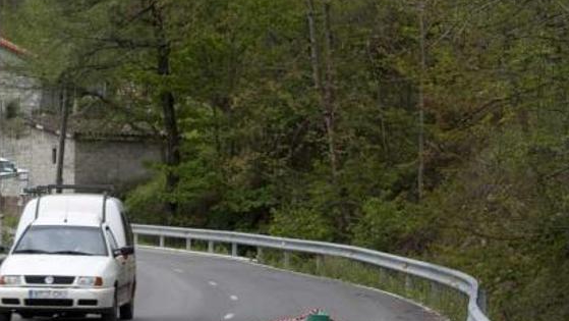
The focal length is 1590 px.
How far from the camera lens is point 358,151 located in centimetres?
4822

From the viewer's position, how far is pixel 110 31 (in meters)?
57.9

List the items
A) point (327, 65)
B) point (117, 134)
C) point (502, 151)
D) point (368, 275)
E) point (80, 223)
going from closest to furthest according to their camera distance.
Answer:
point (502, 151), point (80, 223), point (368, 275), point (327, 65), point (117, 134)

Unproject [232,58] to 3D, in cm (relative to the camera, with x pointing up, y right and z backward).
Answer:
(371, -189, -5791)

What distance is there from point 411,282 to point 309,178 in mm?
16493

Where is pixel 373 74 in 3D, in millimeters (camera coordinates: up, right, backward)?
(2575, 2664, -48052)

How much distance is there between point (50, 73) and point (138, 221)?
24.2ft

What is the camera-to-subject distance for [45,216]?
81.4 feet

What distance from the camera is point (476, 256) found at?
22520 mm

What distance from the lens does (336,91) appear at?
48.4 meters

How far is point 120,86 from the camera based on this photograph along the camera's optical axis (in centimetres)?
6223

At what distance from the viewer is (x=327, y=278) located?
4020 cm

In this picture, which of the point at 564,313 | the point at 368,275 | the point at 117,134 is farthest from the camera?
the point at 117,134

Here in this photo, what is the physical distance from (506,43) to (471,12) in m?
3.12

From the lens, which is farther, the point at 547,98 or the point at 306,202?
the point at 306,202

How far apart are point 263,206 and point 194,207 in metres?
4.84

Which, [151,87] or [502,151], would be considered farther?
[151,87]

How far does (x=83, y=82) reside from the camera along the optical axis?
58932 millimetres

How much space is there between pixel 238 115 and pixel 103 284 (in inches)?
1310

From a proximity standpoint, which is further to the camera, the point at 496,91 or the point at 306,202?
the point at 306,202

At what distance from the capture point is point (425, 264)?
31.3 metres

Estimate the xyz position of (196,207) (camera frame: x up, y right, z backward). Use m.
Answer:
(-1.77, -3.31, -60.07)

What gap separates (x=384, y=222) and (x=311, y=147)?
29.1ft
